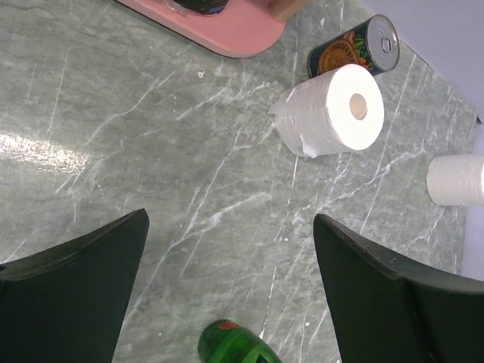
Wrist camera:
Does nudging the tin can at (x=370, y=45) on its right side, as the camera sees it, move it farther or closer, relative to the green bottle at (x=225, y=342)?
Closer
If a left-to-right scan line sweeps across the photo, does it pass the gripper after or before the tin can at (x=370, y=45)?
Before
